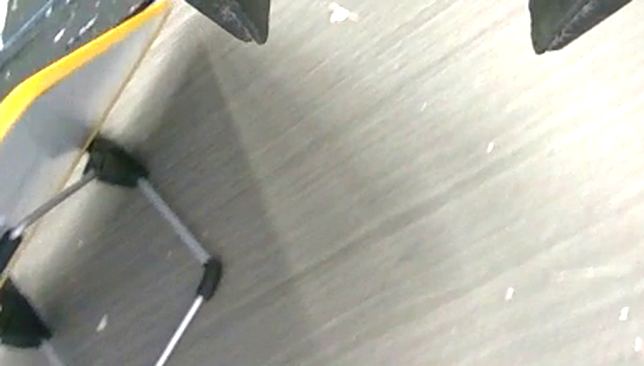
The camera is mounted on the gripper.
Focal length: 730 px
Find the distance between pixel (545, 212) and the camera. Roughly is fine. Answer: 35 cm
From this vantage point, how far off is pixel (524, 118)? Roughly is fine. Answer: 35 cm
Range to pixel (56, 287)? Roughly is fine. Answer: 57 cm
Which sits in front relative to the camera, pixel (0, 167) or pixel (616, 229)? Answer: Pixel (0, 167)
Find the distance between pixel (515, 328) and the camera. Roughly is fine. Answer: 35 cm
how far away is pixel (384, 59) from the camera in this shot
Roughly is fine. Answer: 41 cm
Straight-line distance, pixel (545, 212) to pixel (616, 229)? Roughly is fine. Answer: 3 cm
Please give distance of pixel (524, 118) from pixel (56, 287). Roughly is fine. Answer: 38 cm
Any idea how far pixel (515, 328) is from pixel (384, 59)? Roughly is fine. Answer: 16 cm
